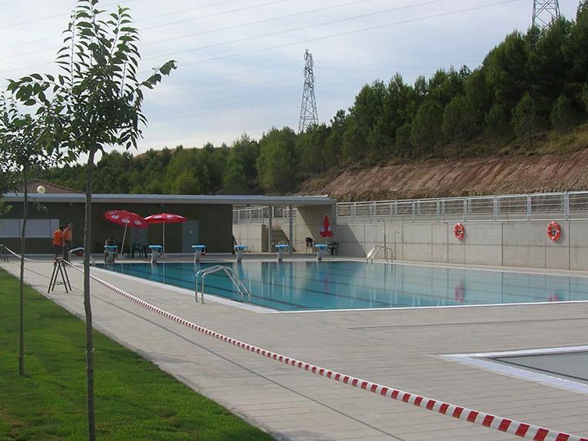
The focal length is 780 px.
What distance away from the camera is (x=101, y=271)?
28990 mm

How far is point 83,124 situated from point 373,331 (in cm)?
842

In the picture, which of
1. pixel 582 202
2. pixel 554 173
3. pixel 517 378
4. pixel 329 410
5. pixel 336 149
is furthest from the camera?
pixel 336 149

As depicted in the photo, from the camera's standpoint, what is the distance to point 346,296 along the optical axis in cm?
2107

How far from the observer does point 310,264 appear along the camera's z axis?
36584mm

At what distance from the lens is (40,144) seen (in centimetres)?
548

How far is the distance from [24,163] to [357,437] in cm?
602

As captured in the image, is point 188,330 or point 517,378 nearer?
point 517,378

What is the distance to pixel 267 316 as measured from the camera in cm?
1478

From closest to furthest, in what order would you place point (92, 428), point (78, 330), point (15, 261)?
point (92, 428)
point (78, 330)
point (15, 261)

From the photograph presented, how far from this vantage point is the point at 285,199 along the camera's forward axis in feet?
145

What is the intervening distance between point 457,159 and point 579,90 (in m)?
10.8

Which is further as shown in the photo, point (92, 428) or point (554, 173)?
point (554, 173)

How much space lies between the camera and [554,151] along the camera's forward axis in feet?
171

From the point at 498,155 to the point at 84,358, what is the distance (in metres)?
50.9

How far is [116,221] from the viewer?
35.9m

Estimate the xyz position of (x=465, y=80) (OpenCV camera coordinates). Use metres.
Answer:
(14.00, -11.45, 63.93)

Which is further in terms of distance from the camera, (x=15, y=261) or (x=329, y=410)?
(x=15, y=261)

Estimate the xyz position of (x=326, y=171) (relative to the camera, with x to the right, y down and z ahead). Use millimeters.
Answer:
(3228, -4974, 78485)

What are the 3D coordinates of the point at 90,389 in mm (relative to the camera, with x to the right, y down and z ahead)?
(-1338, 1117, 5077)

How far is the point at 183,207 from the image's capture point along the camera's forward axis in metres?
45.1

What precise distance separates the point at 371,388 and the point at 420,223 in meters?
31.7

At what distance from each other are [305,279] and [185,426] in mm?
20843
